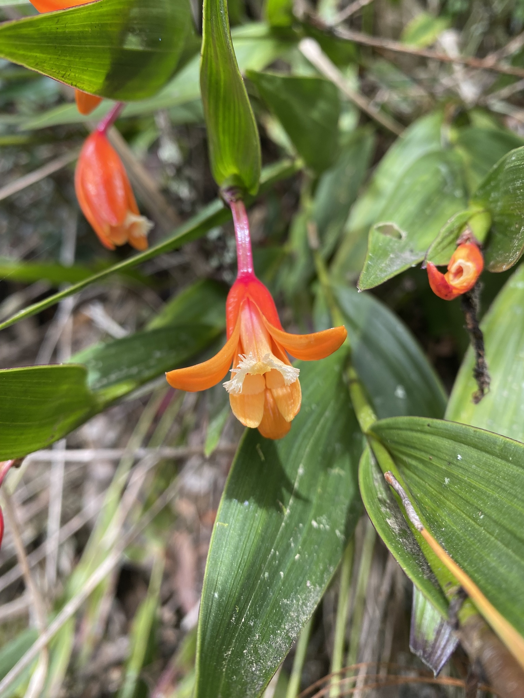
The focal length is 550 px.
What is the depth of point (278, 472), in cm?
13.0
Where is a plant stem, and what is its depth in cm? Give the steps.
Position in the image: (361, 592)
Edge pixels: (350, 665), (368, 518)
Apparent span = √((368 - 350)² + (665 - 518)²) = 148 px
Actual span ≈ 4.8 cm
Depth = focal length · actual span / apparent span = 550 · 4.8 / 148 = 17.8 cm
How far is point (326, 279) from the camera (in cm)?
18.5
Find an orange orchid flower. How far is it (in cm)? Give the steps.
Position in the image: (258, 352)
Edge pixels: (239, 201), (268, 438)
Apparent span = √((268 - 239)² + (438 - 201)²) = 239 px
Actual span ≈ 5.1 cm
Depth = focal length · actual span / apparent span = 550 · 5.1 / 239 = 11.7 cm
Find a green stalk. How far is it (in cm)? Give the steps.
Position in the image: (341, 619)
Edge pixels: (333, 697), (351, 540)
Apparent span = √((351 - 333)² + (697 - 540)²) = 158 px
Actual span ≈ 5.0 cm
Depth = focal length · actual span / apparent span = 550 · 5.0 / 158 = 17.4 cm
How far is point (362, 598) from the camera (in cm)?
18.2
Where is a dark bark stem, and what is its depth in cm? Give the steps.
Position in the image: (476, 341)
Edge pixels: (474, 285), (481, 398)
Apparent span = √((481 - 474)² + (398 - 285)²) = 113 px
Actual span ≈ 2.6 cm
Depth = focal length · actual span / apparent span = 550 · 2.6 / 113 = 12.7 cm
